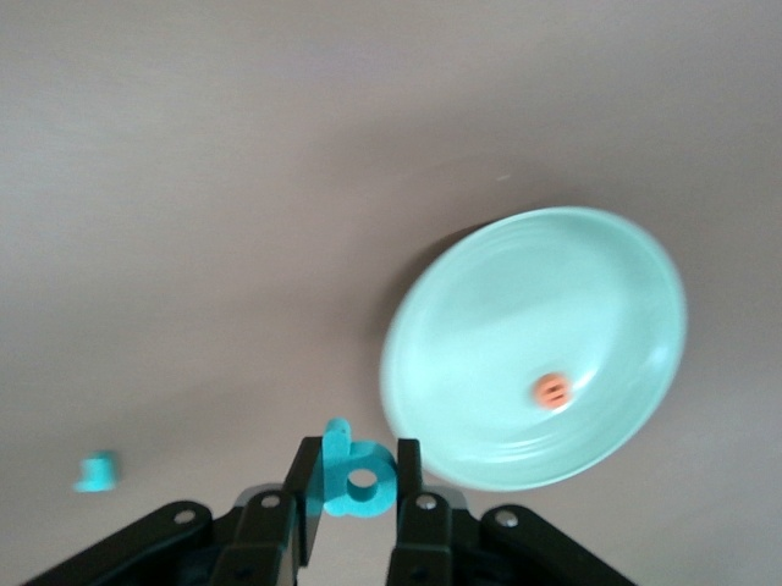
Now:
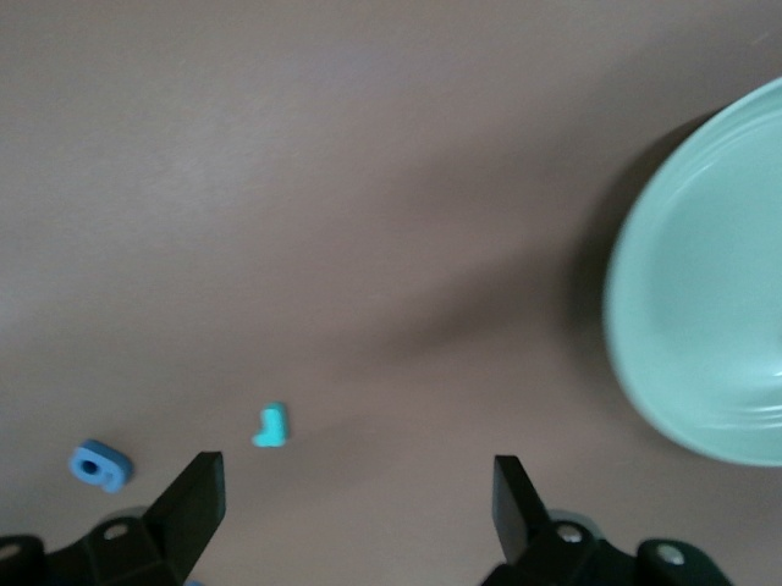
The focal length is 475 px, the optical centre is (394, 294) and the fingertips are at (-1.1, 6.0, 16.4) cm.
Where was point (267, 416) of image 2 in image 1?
[91, 465]
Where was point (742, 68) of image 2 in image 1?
[492, 198]
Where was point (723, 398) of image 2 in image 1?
[473, 436]
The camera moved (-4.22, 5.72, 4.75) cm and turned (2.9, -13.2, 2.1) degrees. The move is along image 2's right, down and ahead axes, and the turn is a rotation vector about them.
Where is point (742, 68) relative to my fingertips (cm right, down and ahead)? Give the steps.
In image 1: (492, 198)
Lens distortion: small
Without the rotation = (492, 198) rotated by (-2.9, 13.2, -2.1) degrees = (609, 211)
Parallax in y = 211 - 68 = 143 px
Pixels from centre = 211 - 294 = -83 px
Depth = (focal length · move down - pixels from centre · move ahead) / parallax = (475 · 5.72 - (-83) · 4.75) / 143 = (2717 - (-394.25)) / 143 = 3111.25 / 143 = 21.8 cm
Right of the camera ≈ 16.2 cm
Down from the camera ≈ -10.5 cm
Offset = (right, down, depth) - fingertips = (16.2, -10.5, 21.8) - (-1.1, 6.0, 16.4) = (17.3, -16.5, 5.4) cm
Between the fingers? no
